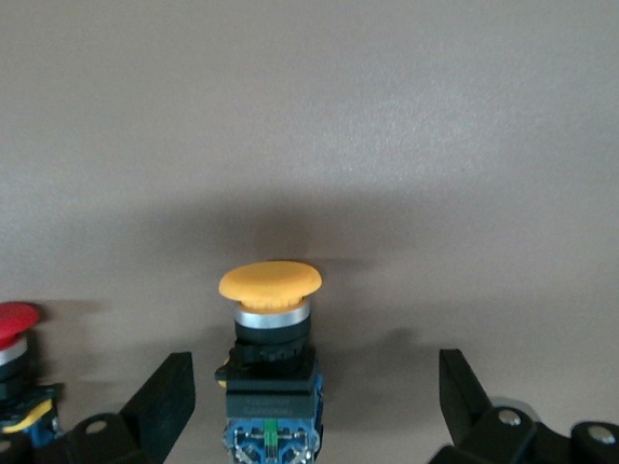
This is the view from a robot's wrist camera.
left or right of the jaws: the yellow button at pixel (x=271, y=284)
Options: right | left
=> left
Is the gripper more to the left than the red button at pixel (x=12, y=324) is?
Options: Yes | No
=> No
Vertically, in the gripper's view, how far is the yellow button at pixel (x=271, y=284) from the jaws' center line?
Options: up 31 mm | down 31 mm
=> up 31 mm
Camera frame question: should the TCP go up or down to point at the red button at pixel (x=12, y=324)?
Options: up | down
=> up
